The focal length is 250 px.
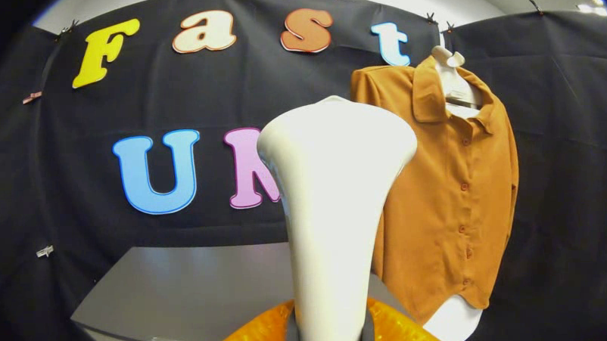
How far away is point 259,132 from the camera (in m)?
0.861

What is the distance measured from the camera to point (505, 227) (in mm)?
423

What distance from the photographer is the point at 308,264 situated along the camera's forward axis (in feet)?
0.328

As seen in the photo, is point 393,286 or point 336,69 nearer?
point 393,286

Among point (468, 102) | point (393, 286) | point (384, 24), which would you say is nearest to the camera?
point (393, 286)

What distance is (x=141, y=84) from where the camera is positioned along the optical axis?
701mm

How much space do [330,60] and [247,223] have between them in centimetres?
79.4

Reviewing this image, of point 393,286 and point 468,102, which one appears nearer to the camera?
point 393,286

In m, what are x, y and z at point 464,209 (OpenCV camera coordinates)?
(0.310, 0.080, 0.402)

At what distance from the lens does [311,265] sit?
99mm

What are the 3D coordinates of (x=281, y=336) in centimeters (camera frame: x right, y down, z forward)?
(-1.2, 8.3, 8.6)

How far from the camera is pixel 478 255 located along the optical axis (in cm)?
41.0

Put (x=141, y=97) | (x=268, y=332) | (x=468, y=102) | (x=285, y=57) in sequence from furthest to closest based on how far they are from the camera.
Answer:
(x=285, y=57)
(x=141, y=97)
(x=468, y=102)
(x=268, y=332)

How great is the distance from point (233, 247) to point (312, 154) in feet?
1.494

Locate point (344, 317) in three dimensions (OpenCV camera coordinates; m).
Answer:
(0.017, 0.074, 0.091)

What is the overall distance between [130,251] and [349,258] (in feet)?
1.902

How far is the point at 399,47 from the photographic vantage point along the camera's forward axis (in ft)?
3.294

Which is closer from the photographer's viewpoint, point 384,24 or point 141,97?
point 141,97

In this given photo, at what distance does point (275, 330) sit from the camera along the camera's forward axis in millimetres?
91

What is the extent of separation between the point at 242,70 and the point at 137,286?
81.4 centimetres

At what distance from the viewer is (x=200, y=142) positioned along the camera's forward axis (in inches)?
31.62

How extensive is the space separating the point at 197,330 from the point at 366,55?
1165 millimetres

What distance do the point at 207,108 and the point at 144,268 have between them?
2.025 feet
